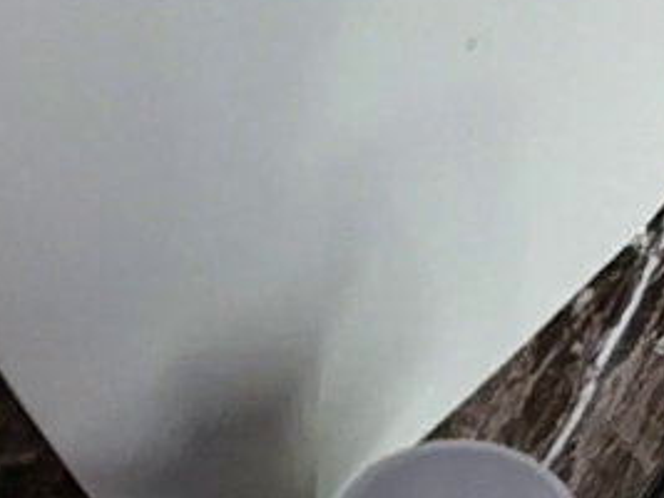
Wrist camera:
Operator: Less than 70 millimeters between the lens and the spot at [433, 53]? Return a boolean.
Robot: false
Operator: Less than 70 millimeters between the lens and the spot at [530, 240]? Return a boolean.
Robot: false
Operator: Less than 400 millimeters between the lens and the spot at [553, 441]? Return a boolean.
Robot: true
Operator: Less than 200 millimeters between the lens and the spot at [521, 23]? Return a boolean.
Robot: true
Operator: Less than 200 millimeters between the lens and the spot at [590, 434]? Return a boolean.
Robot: true
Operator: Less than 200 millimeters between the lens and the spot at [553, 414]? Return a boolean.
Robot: true
